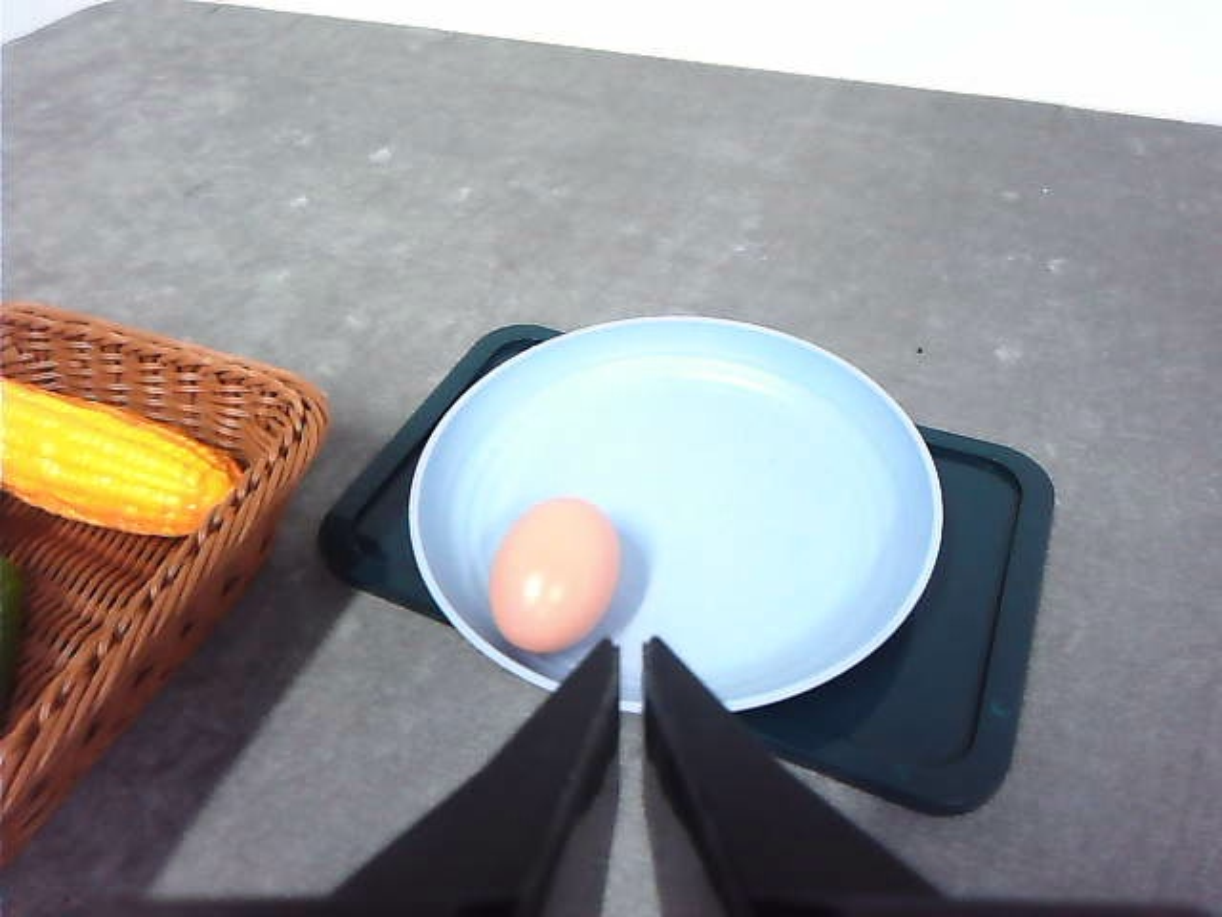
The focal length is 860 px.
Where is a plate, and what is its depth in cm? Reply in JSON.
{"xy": [760, 478], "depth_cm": 35.9}
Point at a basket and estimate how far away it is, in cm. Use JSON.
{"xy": [86, 581], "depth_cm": 33.7}
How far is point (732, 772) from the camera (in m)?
0.09
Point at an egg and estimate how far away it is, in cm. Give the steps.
Position in the image: (554, 577)
Opposite edges: (518, 646), (590, 503)
Apparent span = √((590 − 518)² + (646 − 503)²) = 160 px
True span ≈ 5.5 cm
Distance from the camera = focal length × true span / apparent span = 860 × 5.5 / 160 = 29.6 cm
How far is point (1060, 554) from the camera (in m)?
0.34
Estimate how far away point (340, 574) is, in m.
0.34
